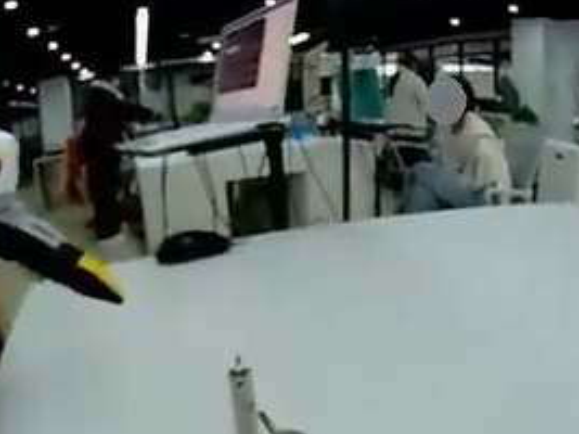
**Question:** Where along the depth axis is the point at (382, 224), counting from the camera? Roughly is fine. Tell me briefly.
**Answer:** Looks like 78 cm.

**Question:** Compute the depth difference, the point at (187, 239) minus the point at (248, 346). Roughly is fine. Tell me briefly.
**Answer:** I'd say 26 cm.

**Question:** Along the viewing direction, how far away is the point at (296, 348)? Roughly is fine. Tell me briefly.
**Answer:** Roughly 39 cm.

**Question:** How far is the point at (489, 387) from where the picture was taken? Roughly is fine. Tell me briefly.
**Answer:** Close to 32 cm.

**Question:** What depth does the camera see the point at (185, 174) at? Roughly is fine. Tell me briefly.
**Answer:** It's 205 cm away.

**Question:** Give the depth of the point at (510, 250) relative to the camera. Roughly is fine. Tell me briefly.
**Answer:** Approximately 64 cm.

**Question:** What's the spatial distance between the point at (187, 239) and the point at (382, 224)? Roughly is fine. Tell me briefly.
**Answer:** I'd say 33 cm.

